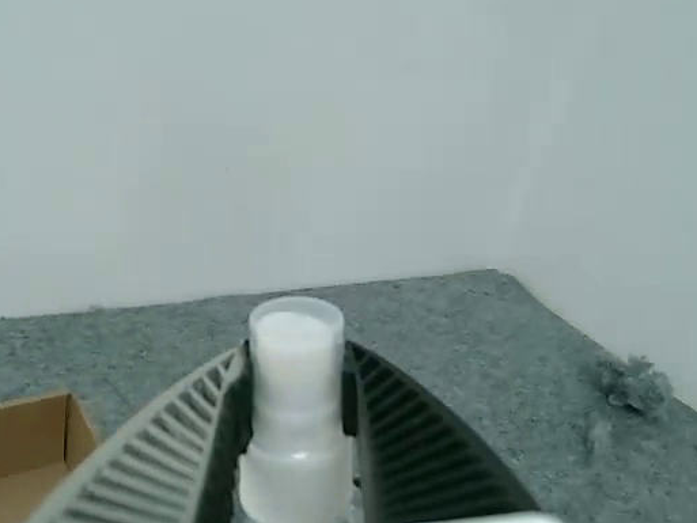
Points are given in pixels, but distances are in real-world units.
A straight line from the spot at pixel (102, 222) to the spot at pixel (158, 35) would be 0.17 m long.
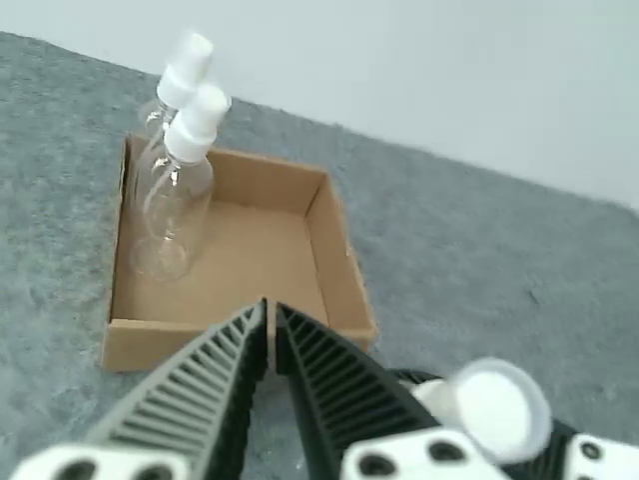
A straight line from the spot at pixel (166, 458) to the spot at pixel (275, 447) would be 0.21 m long.
